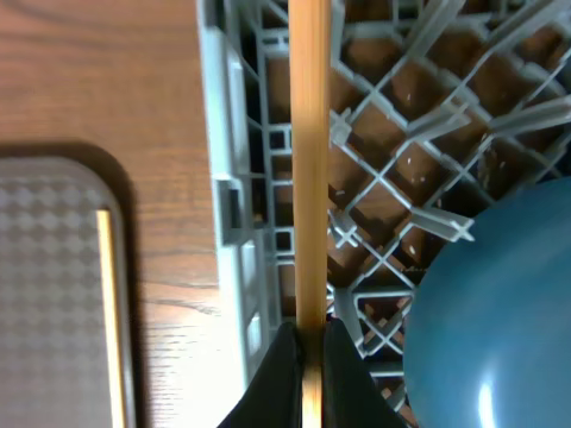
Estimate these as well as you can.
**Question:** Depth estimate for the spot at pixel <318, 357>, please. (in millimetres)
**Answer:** Approximately 76mm.

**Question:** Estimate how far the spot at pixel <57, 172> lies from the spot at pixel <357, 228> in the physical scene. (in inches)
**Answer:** The distance is about 8.4in.

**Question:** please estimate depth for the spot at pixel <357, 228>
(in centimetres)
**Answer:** I'd say 25.9cm.

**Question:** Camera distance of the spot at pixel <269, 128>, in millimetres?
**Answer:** It's 249mm away.

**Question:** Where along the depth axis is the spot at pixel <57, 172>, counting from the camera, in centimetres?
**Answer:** I'd say 27.7cm.

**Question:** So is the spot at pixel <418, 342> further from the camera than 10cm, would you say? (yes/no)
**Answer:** Yes

